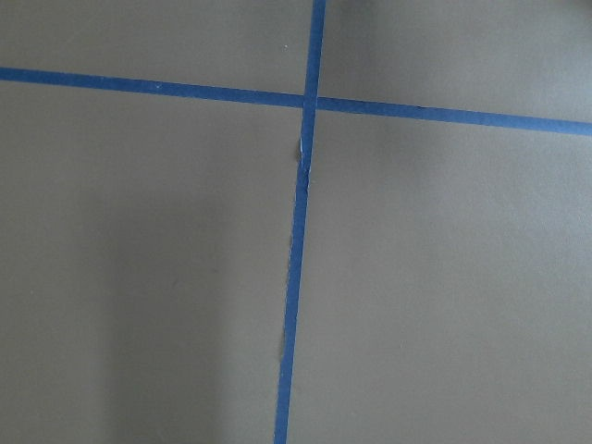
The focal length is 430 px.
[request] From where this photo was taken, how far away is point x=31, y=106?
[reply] 32.8 cm
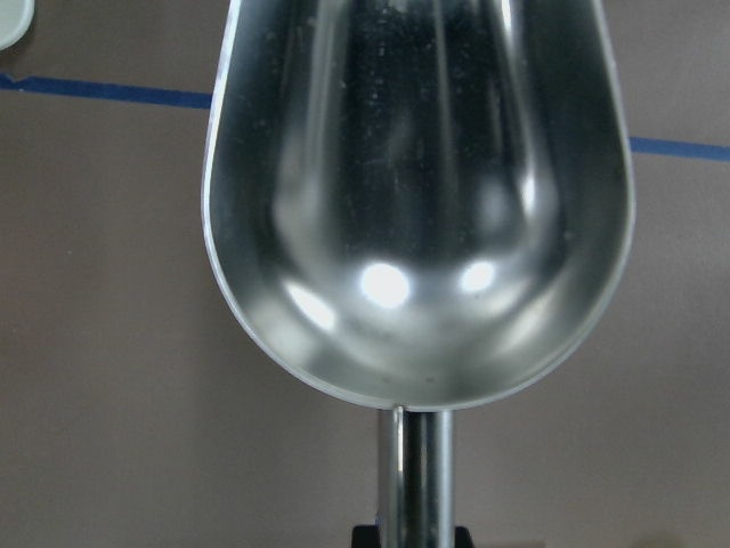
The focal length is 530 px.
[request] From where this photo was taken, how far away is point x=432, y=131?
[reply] 14.9 cm
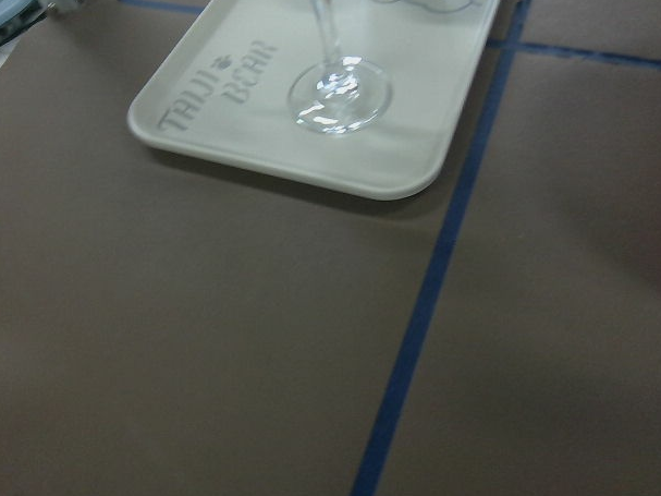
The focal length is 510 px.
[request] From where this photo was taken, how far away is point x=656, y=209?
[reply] 27.9 cm
